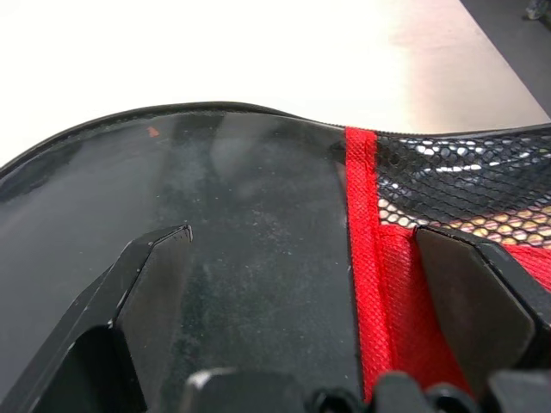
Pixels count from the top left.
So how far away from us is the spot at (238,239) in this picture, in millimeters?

114

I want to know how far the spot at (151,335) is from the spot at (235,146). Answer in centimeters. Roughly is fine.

9

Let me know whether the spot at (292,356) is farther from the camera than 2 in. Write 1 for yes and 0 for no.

1

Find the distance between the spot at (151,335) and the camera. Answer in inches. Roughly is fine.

3

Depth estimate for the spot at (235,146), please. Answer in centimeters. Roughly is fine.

14

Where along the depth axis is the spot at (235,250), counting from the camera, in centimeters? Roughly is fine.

11

